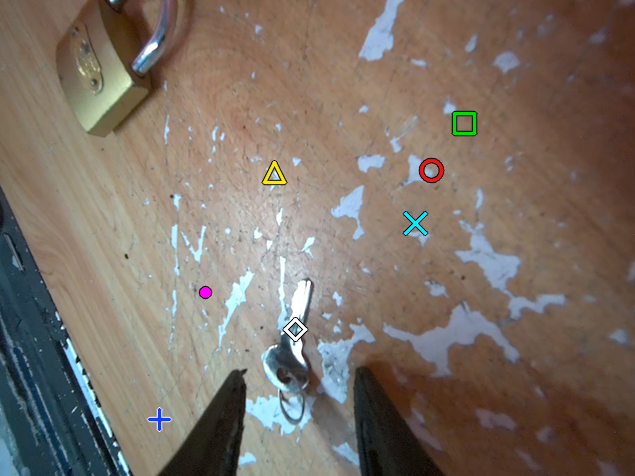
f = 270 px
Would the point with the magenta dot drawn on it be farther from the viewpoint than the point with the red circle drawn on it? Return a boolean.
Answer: True
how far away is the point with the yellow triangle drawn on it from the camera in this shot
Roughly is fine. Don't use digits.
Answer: Ten centimetres.
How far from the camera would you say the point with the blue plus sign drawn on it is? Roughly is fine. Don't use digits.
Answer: Fourteen centimetres.
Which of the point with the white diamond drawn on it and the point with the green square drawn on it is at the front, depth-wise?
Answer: The point with the green square drawn on it.
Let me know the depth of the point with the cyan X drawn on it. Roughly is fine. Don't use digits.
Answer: Nine centimetres.
